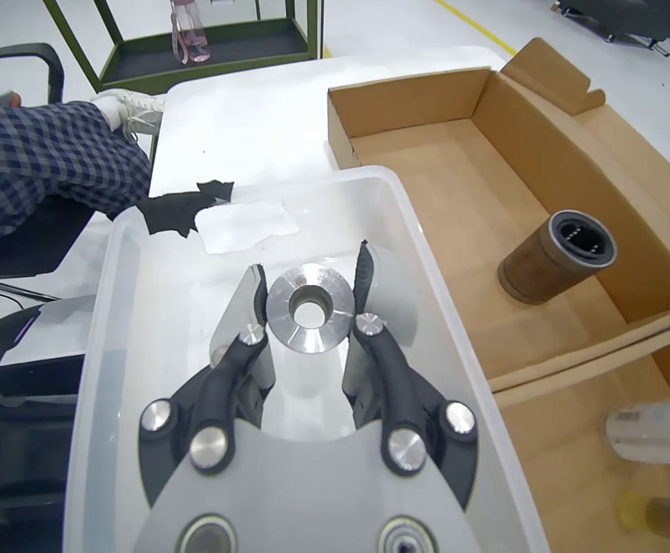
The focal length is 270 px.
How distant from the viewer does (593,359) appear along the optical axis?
0.159 metres

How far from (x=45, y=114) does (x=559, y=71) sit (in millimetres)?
726

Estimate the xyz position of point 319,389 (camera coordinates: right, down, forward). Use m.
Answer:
(-0.014, 0.090, 0.213)

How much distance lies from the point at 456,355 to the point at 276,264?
6.97 inches

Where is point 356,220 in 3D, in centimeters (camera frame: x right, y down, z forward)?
(1.6, -4.7, 22.4)

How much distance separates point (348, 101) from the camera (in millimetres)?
297

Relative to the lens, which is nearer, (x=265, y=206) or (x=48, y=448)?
(x=265, y=206)

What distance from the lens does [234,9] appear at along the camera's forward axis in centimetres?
126.3

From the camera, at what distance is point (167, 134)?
35.4 centimetres

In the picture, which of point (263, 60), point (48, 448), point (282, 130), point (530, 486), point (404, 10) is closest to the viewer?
point (530, 486)

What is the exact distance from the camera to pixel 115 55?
764 millimetres

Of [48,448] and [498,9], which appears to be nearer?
[48,448]

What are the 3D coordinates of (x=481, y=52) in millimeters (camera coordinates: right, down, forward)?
(271, -413, 456)

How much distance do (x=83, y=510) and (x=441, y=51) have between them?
695 millimetres

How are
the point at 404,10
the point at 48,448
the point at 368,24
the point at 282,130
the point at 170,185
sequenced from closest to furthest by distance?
the point at 170,185 < the point at 282,130 < the point at 48,448 < the point at 368,24 < the point at 404,10

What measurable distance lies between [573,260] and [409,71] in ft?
1.355

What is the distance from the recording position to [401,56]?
1.459ft

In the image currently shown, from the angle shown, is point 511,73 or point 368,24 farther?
point 368,24

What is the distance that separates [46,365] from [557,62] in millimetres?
922

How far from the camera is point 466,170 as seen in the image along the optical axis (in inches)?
12.46

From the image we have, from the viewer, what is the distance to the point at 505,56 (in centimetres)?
182.5

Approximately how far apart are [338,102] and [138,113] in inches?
19.42

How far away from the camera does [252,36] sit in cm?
88.7
